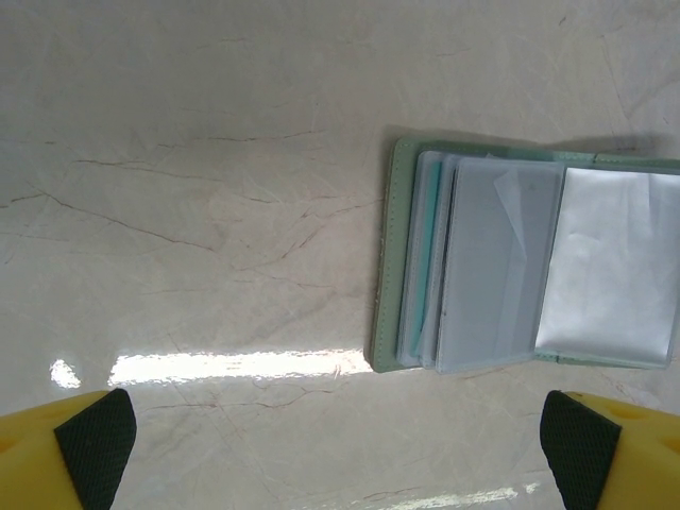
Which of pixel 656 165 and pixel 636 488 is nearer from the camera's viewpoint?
pixel 636 488

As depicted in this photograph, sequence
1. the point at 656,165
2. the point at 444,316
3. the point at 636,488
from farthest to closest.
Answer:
the point at 656,165 → the point at 444,316 → the point at 636,488

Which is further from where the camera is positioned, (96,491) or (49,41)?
(49,41)

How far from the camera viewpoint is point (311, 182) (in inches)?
6.59

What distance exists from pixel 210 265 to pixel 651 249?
0.679 feet

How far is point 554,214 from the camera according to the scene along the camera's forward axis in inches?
7.42

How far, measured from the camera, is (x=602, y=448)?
2.88 inches

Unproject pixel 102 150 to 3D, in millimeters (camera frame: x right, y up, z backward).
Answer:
(-81, 37, -144)

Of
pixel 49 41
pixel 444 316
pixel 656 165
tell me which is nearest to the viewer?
pixel 49 41

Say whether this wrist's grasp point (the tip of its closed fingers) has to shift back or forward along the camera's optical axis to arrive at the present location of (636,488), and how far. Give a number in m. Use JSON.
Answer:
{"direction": "back", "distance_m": 0.027}

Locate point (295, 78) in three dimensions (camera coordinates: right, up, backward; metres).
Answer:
(-0.014, 0.067, -0.157)

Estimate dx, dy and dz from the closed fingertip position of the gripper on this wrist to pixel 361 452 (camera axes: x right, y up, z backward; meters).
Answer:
(0.013, -0.061, -0.111)

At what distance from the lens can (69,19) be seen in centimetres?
13.4

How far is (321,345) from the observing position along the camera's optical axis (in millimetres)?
184

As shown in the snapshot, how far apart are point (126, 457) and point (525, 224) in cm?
17.2

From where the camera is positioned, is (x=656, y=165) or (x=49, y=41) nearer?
(x=49, y=41)

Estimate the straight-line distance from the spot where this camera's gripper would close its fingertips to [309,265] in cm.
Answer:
8.8

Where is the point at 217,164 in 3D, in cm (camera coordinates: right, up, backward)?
(-4.4, 3.5, -15.6)

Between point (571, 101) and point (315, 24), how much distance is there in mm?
124

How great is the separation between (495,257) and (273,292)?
0.096m

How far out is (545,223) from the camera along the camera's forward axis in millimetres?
189

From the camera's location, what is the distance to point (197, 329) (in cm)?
16.8

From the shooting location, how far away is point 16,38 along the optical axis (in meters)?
0.131

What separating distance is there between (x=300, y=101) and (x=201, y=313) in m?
0.092

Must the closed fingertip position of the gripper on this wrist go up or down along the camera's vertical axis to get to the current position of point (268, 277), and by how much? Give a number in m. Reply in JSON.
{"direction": "up", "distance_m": 0.026}

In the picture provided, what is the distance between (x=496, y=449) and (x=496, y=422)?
0.059 feet

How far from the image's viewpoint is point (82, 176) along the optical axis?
14.4cm
